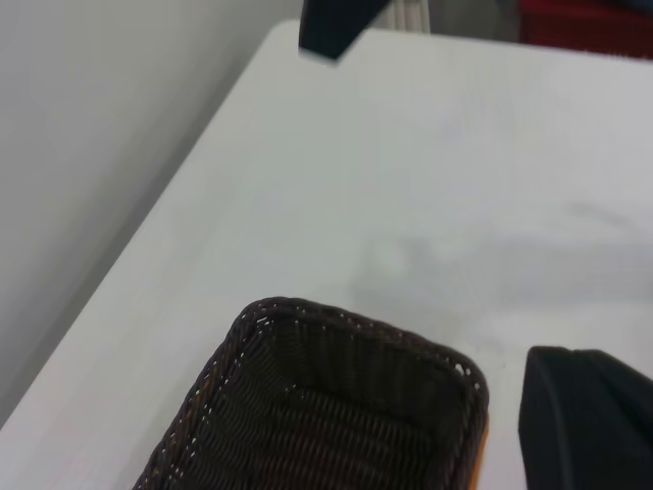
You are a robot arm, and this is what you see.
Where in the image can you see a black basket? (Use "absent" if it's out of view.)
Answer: (x=337, y=408)
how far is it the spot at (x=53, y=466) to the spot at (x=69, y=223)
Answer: Roughly 308 mm
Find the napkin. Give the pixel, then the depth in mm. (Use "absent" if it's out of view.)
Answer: absent
